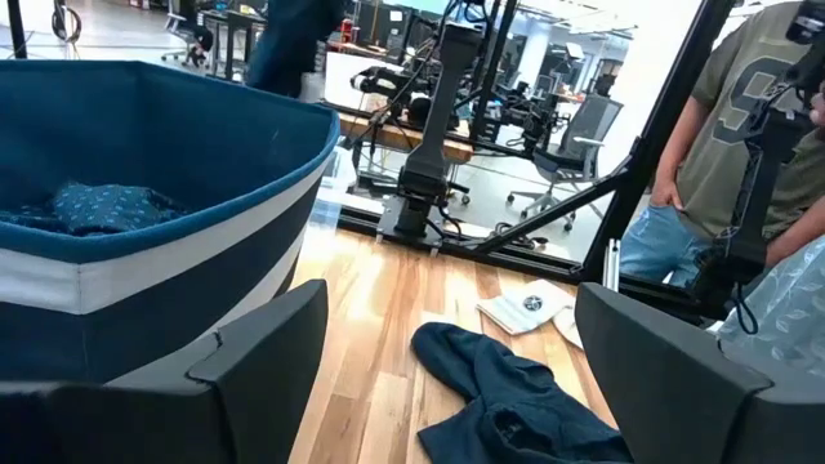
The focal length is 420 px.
Question: By how much, and which way, is the navy dotted cloth @ (101,210) off to the side of the gripper in cm? Return JSON. Use signs: + is right.
Answer: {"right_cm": -26}

Question: Give the along-axis distance from the fingertip plane to the navy dotted cloth @ (101,210). Report lengths in cm. Return JSON.
Answer: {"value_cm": 22}

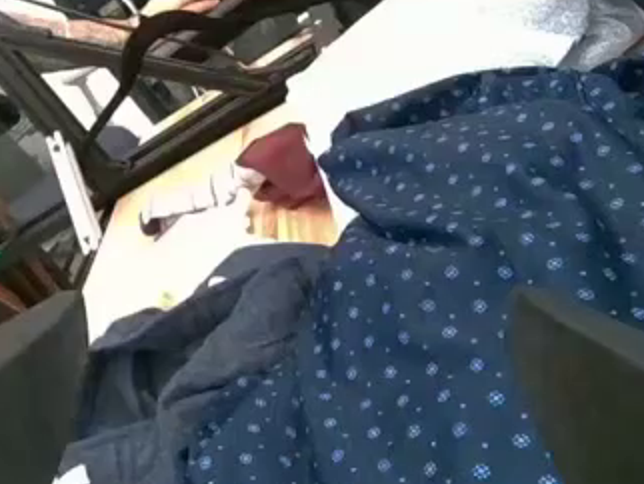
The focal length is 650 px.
Question: By how much, and which way, is the navy dotted cloth @ (619,185) off to the side of the gripper in cm? Return JSON. Use signs: + is right.
Answer: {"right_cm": 12}

Question: Give the along-axis distance from the fingertip plane to the navy dotted cloth @ (619,185). Report lengths in cm. Return JSON.
Answer: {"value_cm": 12}

